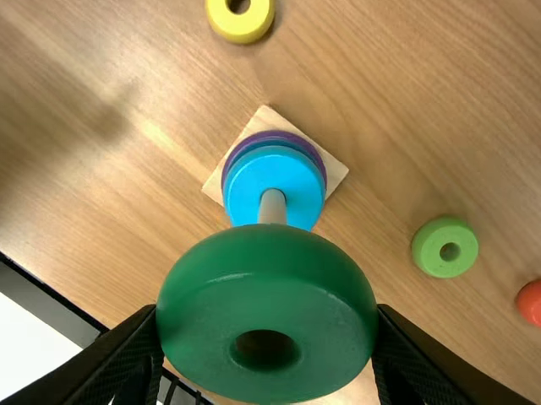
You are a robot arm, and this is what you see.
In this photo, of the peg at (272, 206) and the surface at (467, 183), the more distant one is the surface at (467, 183).
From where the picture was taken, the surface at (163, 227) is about 11.3 in away.
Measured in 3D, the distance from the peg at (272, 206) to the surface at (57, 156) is 8.1 in.
